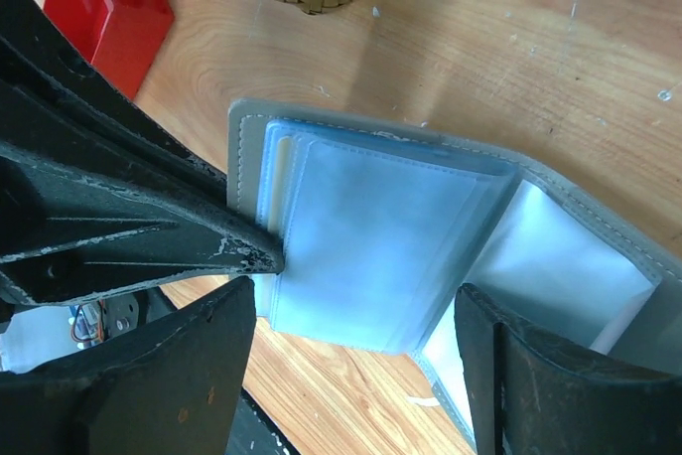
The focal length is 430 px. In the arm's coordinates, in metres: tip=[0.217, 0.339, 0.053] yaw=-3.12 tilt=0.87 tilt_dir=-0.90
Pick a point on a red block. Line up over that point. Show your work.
Red block: at (124, 25)
Where the gripper would land: (353, 287)
Gap right in the image ≈ -0.163 m
Gap up in the image ≈ 0.114 m
Image right, in the arm's axes = (cos(yaw), sin(yaw)) = (cos(-3.12), sin(-3.12)) = (-1.000, -0.022)
Image up, in the arm's axes = (-sin(yaw), cos(yaw)) = (0.022, -1.000)
Move = gap right × image right + gap up × image up = -0.163 × (-1.000, -0.022) + 0.114 × (0.022, -1.000) = (0.166, -0.110) m
Target = tip + move = (0.217, 0.339) + (0.166, -0.110) = (0.383, 0.229) m
Length of the move = √(0.166² + (-0.110)²) = 0.199 m
Lined up to begin with (within 0.02 m)? 0.199 ≥ 0.02, so no
